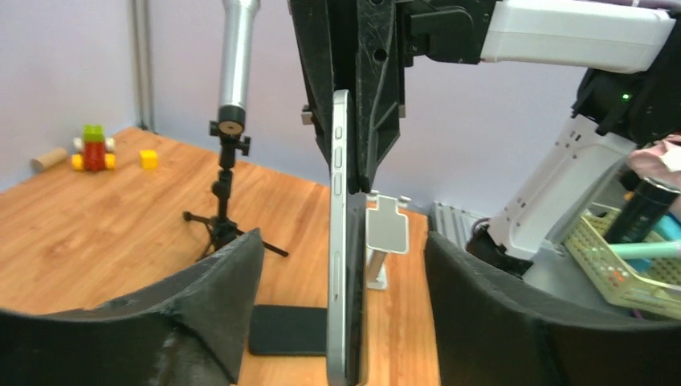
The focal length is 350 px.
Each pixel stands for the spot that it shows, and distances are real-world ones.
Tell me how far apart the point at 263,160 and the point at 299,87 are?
0.209m

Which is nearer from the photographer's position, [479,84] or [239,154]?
[479,84]

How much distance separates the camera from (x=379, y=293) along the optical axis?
0.560 meters

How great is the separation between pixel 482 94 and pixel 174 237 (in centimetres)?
63.4

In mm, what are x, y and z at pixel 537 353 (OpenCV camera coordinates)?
(34, 28, 62)

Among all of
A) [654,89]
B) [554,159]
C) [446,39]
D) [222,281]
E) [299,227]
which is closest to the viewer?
[222,281]

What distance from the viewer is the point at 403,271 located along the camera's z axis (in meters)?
0.619

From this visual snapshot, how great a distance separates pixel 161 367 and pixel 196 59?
2.689 ft

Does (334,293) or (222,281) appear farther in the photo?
(334,293)

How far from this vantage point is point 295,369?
0.425 meters

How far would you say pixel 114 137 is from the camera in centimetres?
73.2

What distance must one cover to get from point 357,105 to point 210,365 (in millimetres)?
155

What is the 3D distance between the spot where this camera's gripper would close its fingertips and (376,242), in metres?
0.356

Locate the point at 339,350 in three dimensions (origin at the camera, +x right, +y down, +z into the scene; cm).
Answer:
(-0.3, 5.7, 12.8)

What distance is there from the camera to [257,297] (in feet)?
1.624

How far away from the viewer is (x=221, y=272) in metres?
0.097

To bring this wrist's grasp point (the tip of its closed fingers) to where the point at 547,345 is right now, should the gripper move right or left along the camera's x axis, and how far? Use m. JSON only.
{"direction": "right", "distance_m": 0.036}

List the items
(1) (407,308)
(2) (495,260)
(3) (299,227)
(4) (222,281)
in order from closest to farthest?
(4) (222,281) → (2) (495,260) → (1) (407,308) → (3) (299,227)

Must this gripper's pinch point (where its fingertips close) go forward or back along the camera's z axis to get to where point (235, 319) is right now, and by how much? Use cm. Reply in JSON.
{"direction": "back", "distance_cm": 4.1}

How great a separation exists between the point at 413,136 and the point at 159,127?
619 mm

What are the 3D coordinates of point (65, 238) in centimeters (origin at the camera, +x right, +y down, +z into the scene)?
(-40.5, 6.1, 49.5)

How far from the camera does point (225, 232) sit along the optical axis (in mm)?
493

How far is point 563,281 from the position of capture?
0.709 m

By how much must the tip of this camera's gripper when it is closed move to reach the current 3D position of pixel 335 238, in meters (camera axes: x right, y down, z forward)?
(-0.003, 0.000, -0.004)

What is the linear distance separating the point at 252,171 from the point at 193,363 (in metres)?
0.705

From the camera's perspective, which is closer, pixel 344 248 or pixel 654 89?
pixel 344 248

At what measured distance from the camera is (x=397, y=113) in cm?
24.3
